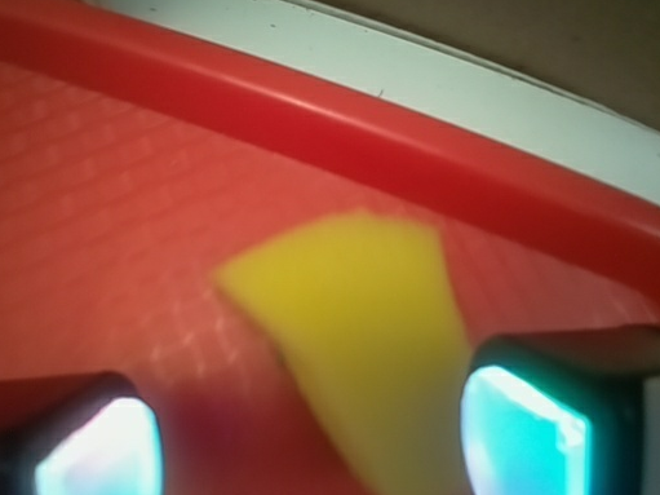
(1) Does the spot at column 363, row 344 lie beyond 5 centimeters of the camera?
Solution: yes
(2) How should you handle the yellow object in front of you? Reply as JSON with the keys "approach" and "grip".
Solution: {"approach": "move in slowly and line up the fingers on either side of it", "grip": "close gently, since its stiffness is unknown, and stop once it is held"}
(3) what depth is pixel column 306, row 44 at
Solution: The depth is 13.5 centimeters.
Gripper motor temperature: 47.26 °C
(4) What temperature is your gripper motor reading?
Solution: My gripper motor is reading 47.26 °C.
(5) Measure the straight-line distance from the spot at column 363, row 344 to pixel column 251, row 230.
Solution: My estimate is 4.1 centimeters.
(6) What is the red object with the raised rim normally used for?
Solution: It looks like a tray, which is normally used for holding or carrying things.
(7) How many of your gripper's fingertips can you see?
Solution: I can see two of my gripper's fingertips.
